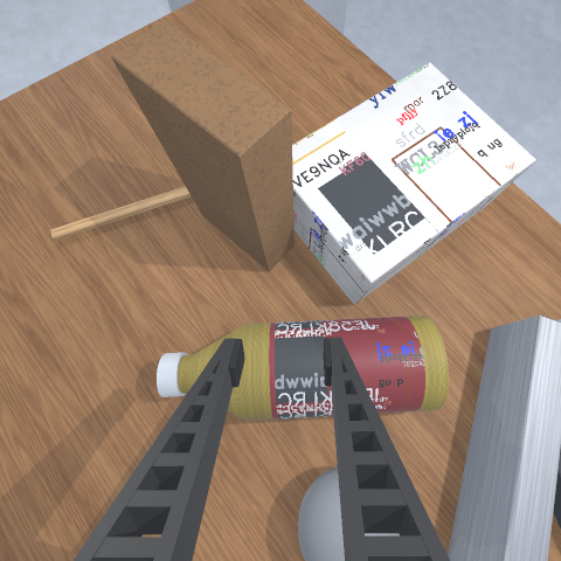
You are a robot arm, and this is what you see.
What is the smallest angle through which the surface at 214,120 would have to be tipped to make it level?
roughly 0 degrees
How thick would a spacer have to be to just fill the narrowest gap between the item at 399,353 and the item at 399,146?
roughly 0.018 meters
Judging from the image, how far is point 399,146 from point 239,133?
roughly 0.152 meters
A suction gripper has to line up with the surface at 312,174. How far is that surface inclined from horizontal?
roughly 0 degrees
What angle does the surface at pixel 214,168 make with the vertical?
roughly 0 degrees
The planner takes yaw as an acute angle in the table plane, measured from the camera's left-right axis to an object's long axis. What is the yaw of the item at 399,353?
roughly 2 degrees
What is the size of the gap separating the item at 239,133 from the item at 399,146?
roughly 0.009 meters
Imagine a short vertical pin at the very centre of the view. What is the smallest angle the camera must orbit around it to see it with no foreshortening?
roughly 73 degrees
